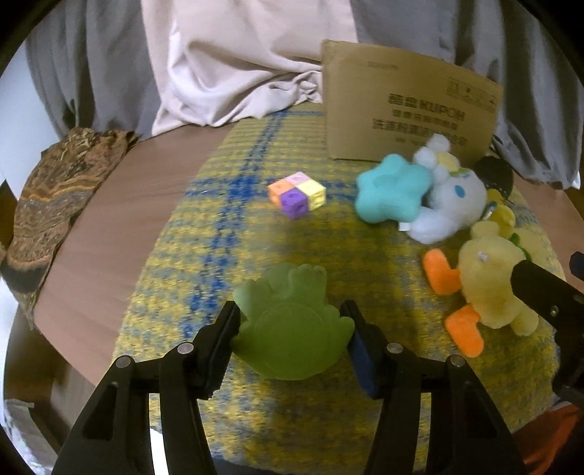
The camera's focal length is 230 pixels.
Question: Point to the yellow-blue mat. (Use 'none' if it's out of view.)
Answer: (226,234)

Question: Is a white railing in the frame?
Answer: No.

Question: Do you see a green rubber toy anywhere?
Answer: Yes.

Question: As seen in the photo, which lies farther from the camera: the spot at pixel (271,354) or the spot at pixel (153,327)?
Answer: spot at pixel (153,327)

